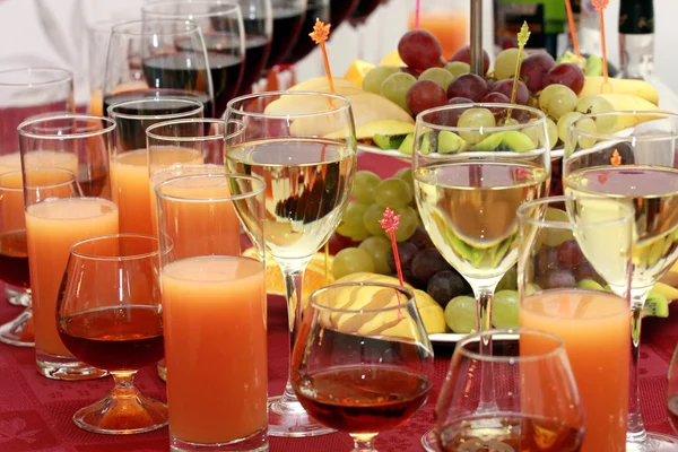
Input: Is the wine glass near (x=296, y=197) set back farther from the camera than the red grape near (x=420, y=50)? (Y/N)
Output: N
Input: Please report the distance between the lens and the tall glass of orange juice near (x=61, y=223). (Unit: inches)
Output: Its depth is about 40 inches.
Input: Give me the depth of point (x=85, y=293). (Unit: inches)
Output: 37 inches, roughly.
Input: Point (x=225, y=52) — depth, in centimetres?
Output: Maybe 127 centimetres.
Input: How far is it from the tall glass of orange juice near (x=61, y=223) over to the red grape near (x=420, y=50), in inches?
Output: About 10 inches apart.
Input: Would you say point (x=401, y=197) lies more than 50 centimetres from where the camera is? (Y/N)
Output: Y
